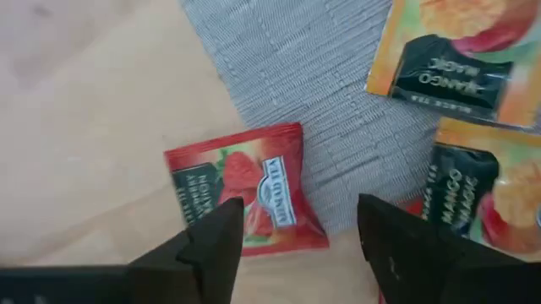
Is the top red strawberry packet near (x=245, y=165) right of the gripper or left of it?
Left.

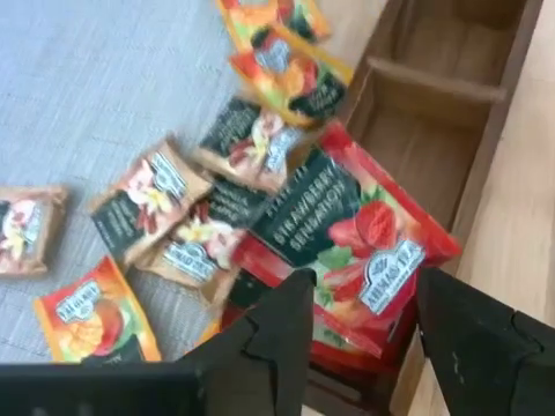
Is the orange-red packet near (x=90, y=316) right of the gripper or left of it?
Left.

